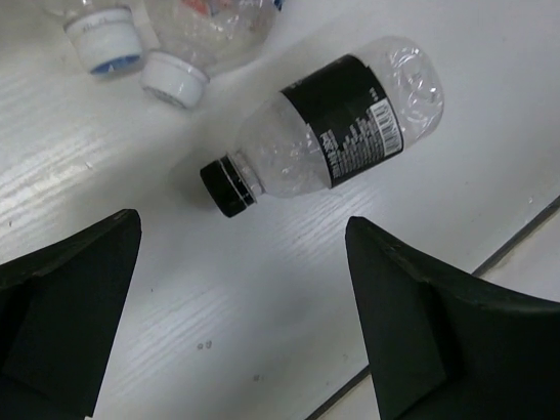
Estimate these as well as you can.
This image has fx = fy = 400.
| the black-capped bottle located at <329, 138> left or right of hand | right |
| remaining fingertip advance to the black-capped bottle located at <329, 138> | 5.8 cm |
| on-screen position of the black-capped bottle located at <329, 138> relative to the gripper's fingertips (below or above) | above |
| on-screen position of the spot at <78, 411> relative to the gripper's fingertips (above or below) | below |
